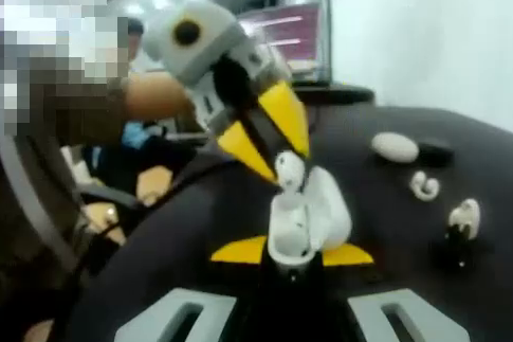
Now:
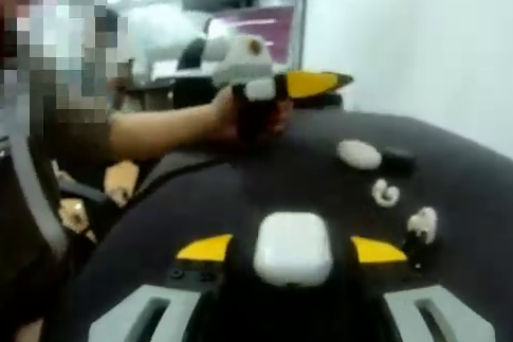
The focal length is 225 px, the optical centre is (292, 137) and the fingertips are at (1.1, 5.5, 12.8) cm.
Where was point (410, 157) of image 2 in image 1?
[449, 148]
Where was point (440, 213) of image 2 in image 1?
[483, 205]
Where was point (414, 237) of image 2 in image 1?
[456, 232]
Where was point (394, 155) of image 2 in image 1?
[431, 147]
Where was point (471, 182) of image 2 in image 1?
[511, 173]
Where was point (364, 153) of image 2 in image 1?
[400, 146]
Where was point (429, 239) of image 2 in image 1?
[473, 234]
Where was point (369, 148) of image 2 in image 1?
[405, 141]
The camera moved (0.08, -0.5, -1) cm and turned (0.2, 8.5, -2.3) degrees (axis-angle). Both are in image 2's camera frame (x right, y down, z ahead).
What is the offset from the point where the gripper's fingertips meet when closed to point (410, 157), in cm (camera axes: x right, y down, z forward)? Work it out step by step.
Same point in image 1: (449, 148)
Lens distortion: too large to triangulate
Estimated depth: about 27.5 cm
Right of the camera: about 16.1 cm
Down from the camera: about 2.7 cm
From the fingertips = (right, down, depth) - fingertips = (16.1, 2.7, 27.5) - (1.1, 5.5, 12.8) = (15.0, -2.8, 14.7) cm
If I closed now, would that point be between the fingertips? no
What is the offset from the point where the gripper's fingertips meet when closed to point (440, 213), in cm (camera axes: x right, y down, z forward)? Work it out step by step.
Same point in image 1: (483, 205)
Lens distortion: too large to triangulate
Estimated depth: about 17.6 cm
Right of the camera: about 14.5 cm
Down from the camera: about 7.5 cm
From the fingertips = (right, down, depth) - fingertips = (14.5, 7.5, 17.6) - (1.1, 5.5, 12.8) = (13.4, 2.0, 4.8) cm
If I closed now, would that point be between the fingertips? no
